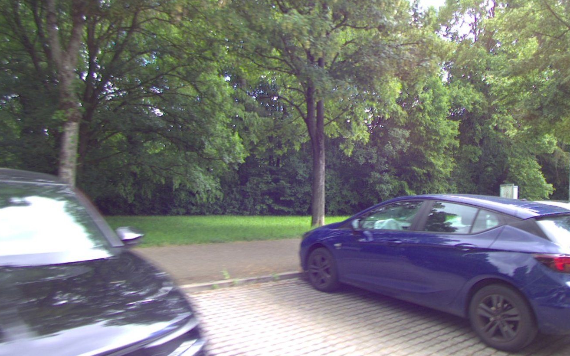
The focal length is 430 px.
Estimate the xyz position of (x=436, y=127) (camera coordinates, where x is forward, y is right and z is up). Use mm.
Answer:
(28213, 10088, 3230)

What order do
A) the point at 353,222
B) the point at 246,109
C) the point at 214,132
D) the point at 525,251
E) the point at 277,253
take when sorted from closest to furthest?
the point at 525,251, the point at 353,222, the point at 277,253, the point at 214,132, the point at 246,109

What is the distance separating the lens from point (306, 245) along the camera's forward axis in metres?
6.52

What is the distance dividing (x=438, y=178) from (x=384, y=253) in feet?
86.6

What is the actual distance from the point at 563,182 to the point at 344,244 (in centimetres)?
3856

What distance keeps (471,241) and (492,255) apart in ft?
0.86

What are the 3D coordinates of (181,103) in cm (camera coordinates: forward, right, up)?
(1848, -429, 297)

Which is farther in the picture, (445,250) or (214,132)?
(214,132)

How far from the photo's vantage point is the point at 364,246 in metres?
5.48

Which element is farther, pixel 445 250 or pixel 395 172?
pixel 395 172

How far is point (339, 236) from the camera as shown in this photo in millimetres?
5906

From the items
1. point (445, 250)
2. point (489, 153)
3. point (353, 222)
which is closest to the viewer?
point (445, 250)

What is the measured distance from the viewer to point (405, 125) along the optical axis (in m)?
30.2

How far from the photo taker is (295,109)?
56.8ft

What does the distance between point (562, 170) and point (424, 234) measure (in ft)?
127

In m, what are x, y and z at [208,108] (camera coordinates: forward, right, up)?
(17.54, -3.03, 2.67)

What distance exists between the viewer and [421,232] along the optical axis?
493 centimetres

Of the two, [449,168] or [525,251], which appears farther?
[449,168]

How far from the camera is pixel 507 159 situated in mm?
33827

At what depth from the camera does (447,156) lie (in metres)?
29.7

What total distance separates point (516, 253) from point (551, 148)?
32526 mm

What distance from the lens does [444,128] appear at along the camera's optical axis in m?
29.3

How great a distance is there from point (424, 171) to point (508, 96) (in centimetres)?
1859
